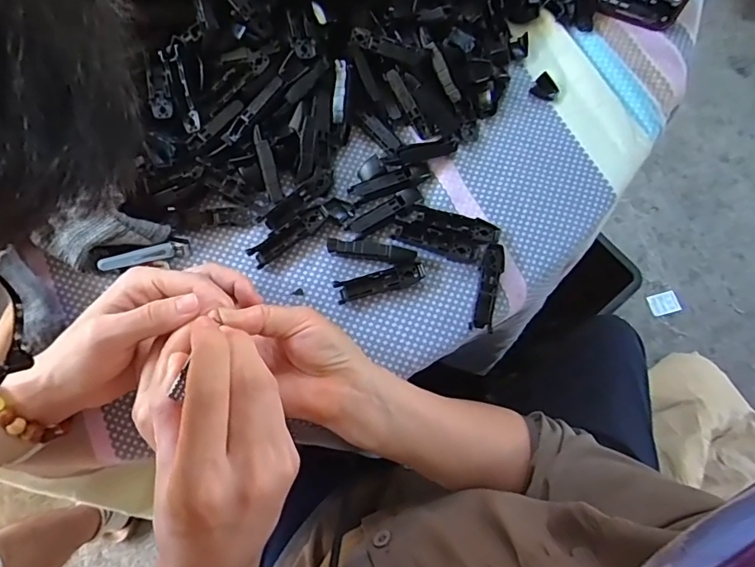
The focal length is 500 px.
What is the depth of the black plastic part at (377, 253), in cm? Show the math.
Edges: (326, 243), (417, 257)
Real size ≈ 7.1 cm
Size in the image = √((417 − 326)² + (257 − 243)²) = 92 px
Depth = focal length × real size ÷ size in the image = 500 × 7.1 ÷ 92 = 38.6 cm
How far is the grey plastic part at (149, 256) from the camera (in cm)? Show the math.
Edges: (97, 269), (189, 243)
Real size ≈ 7.3 cm
Size in the image = √((189 − 97)² + (269 − 243)²) = 96 px
Depth = focal length × real size ÷ size in the image = 500 × 7.3 ÷ 96 = 38.0 cm
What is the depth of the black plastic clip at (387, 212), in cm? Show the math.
Edges: (350, 232), (420, 193)
Real size ≈ 6.3 cm
Size in the image = √((420 − 350)² + (232 − 193)²) = 80 px
Depth = focal length × real size ÷ size in the image = 500 × 6.3 ÷ 80 = 39.4 cm
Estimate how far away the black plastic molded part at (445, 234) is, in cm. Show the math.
Edges: (396, 219), (497, 243)
Real size ≈ 8.2 cm
Size in the image = √((497 − 396)² + (243 − 219)²) = 104 px
Depth = focal length × real size ÷ size in the image = 500 × 8.2 ÷ 104 = 39.4 cm
